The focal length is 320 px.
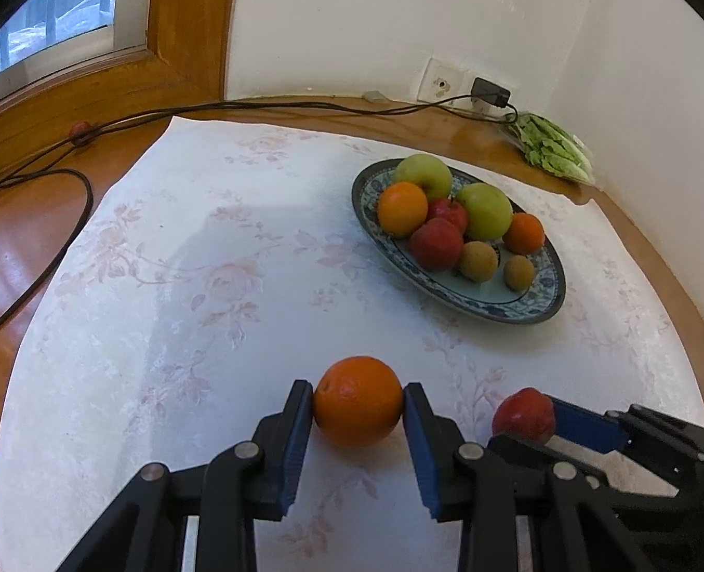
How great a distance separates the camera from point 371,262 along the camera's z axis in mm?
195

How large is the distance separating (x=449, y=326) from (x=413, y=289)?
0.101 feet

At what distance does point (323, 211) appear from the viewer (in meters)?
0.22

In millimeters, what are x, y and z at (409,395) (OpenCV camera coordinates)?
(20, 38, 107)

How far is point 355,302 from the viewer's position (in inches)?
6.79

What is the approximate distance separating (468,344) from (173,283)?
0.17m

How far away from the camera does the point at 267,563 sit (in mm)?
83

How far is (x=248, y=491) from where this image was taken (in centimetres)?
6.4

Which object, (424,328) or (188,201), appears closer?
(424,328)

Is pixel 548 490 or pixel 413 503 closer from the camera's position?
pixel 548 490

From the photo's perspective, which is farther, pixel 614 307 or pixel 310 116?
pixel 310 116

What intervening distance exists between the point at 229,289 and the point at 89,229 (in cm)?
12.4

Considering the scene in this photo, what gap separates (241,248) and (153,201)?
0.09 meters

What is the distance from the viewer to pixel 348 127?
0.36m

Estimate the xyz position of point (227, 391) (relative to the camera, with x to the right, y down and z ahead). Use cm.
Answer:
(-5.4, 4.5, 12.6)

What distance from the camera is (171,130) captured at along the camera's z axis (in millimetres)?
276

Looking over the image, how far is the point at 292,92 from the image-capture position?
1.326ft

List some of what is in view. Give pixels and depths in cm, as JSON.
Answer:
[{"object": "orange", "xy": [357, 402], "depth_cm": 10.3}, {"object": "tablecloth", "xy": [186, 265], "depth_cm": 16.3}]
